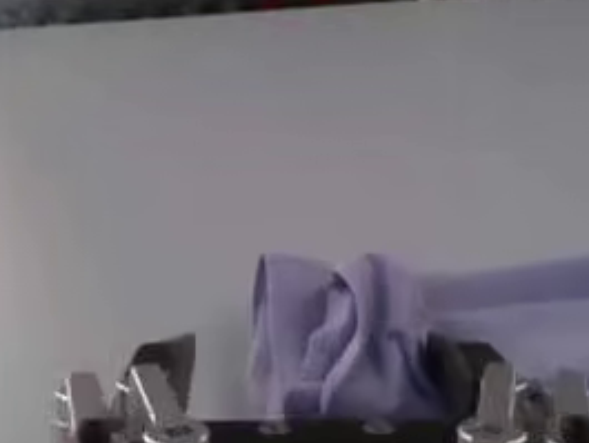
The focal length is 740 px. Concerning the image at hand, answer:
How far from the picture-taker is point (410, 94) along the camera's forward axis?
17.31 inches

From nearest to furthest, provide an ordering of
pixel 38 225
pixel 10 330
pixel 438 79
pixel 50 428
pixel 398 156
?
pixel 50 428
pixel 10 330
pixel 38 225
pixel 398 156
pixel 438 79

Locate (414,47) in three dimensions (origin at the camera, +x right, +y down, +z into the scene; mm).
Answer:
(83, -120, 504)

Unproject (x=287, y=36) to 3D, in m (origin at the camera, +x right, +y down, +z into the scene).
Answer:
(-0.005, -0.136, 0.534)

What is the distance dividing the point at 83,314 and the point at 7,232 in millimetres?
80

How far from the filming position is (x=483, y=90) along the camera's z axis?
1.445 ft

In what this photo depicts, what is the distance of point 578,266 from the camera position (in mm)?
282

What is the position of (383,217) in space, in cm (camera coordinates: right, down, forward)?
(4.0, -0.2, 33.4)

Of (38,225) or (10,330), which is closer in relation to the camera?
(10,330)

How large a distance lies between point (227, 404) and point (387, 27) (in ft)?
1.158

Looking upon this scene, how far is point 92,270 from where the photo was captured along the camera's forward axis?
1.020 feet

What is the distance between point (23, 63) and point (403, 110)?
11.08 inches

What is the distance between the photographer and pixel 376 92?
17.53 inches

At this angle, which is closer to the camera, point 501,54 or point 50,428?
point 50,428

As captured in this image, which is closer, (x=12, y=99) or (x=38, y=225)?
(x=38, y=225)

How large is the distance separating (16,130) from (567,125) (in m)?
0.314

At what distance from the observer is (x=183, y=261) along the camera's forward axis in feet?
1.025

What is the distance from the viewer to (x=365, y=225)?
0.328 m

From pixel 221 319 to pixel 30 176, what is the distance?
16.0 centimetres

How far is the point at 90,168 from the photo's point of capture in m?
0.386

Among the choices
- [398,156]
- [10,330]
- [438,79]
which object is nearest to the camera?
[10,330]

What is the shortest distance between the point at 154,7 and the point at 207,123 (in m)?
0.985

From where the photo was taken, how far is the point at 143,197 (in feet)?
1.172
